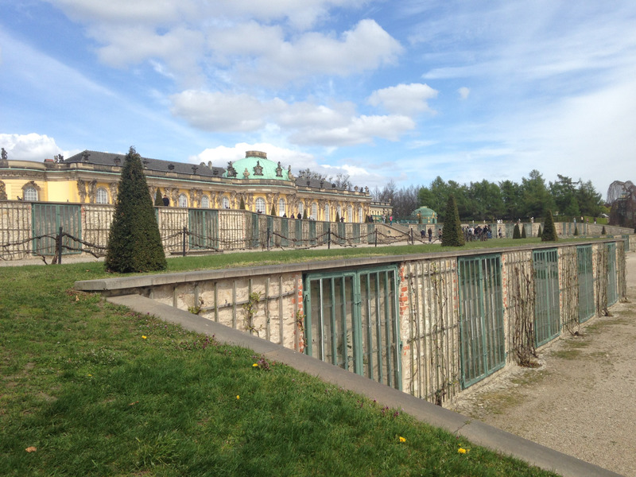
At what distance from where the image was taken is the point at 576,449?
738 cm

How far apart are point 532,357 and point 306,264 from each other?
9.21 meters

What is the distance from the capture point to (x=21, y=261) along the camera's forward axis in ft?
42.9

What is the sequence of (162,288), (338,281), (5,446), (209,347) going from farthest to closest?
(338,281) > (162,288) > (209,347) > (5,446)

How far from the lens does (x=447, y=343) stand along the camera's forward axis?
10500mm

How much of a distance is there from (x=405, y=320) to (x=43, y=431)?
7.78m

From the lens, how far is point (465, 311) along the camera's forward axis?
36.6 feet

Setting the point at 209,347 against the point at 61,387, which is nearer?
the point at 61,387

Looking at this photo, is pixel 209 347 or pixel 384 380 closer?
pixel 209 347

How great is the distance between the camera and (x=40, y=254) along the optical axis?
14.3 meters

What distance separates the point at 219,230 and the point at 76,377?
624 inches

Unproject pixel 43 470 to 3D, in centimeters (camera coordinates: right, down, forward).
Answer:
(-161, 135, 250)

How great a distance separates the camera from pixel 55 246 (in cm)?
1478

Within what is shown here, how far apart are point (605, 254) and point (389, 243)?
13.3m

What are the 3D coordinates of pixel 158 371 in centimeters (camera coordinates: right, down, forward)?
(-145, 121, 388)

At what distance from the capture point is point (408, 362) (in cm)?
964

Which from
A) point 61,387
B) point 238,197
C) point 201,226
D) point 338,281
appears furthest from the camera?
point 238,197

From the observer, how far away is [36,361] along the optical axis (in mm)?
3889

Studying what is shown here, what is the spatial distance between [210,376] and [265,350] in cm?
101

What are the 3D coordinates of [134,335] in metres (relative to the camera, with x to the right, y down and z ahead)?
(-2.06, 1.08, 4.80)

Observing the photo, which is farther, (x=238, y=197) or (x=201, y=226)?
(x=238, y=197)

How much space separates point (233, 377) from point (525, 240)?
31100mm

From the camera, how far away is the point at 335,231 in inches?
1070
